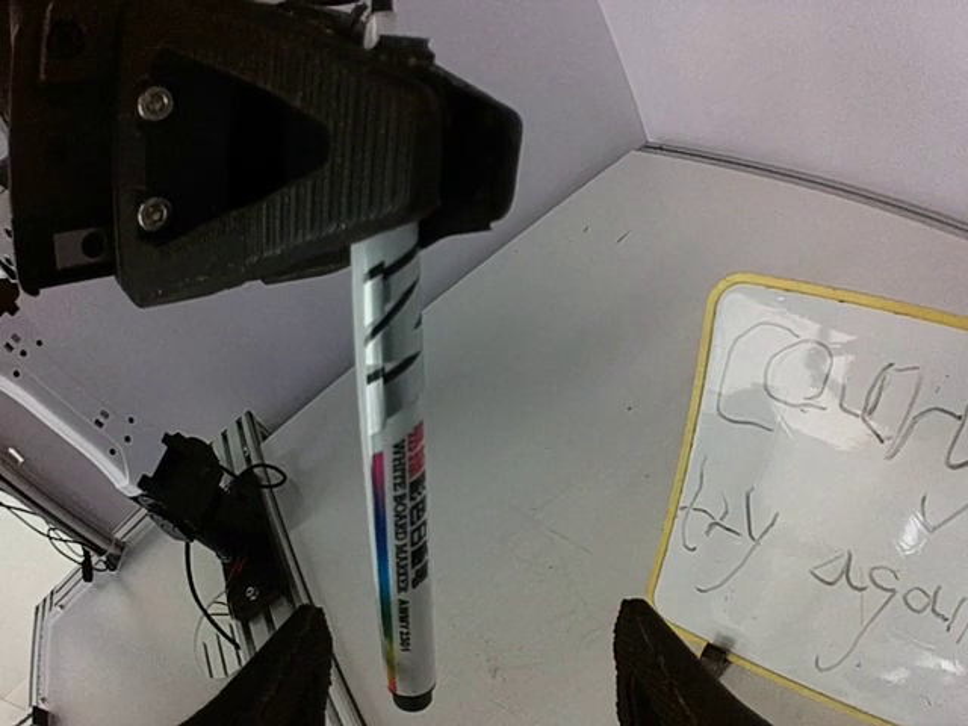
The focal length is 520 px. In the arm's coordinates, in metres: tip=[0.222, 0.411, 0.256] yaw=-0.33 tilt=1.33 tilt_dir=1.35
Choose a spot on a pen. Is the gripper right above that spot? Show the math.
Pen: at (390, 501)
Where the gripper would land: (483, 624)
Gap right in the picture ≈ 0.001 m
Gap up in the picture ≈ 0.008 m
Picture right, in the arm's axes = (cos(yaw), sin(yaw)) = (cos(-0.33), sin(-0.33)) = (0.946, -0.324)
Picture up, in the arm's axes = (-sin(yaw), cos(yaw)) = (0.324, 0.946)
Move = gap right * picture right + gap up * picture up = 0.001 * (0.946, -0.324) + 0.008 * (0.324, 0.946) = (0.004, 0.007) m
New position = tip + move = (0.222, 0.411) + (0.004, 0.007) = (0.226, 0.418) m
Length of the move = sqrt(0.004^2 + 0.007^2) = 0.008 m
Lined up (within 0.02 m)? 0.008 < 0.02, so yes
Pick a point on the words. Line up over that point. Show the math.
Words: at (873, 400)
Where the gripper would land: (483, 624)
Gap right in the picture ≈ 0.145 m
Gap up in the picture ≈ 0.089 m
Picture right, in the arm's axes = (cos(yaw), sin(yaw)) = (cos(-0.33), sin(-0.33)) = (0.946, -0.324)
Picture up, in the arm's axes = (-sin(yaw), cos(yaw)) = (0.324, 0.946)
Move = gap right * picture right + gap up * picture up = 0.145 * (0.946, -0.324) + 0.089 * (0.324, 0.946) = (0.166, 0.037) m
New position = tip + move = (0.222, 0.411) + (0.166, 0.037) = (0.388, 0.448) m
Length of the move = sqrt(0.166^2 + 0.037^2) = 0.170 m
Lined up already (within 0.02 m)? 0.170 >= 0.02, so no
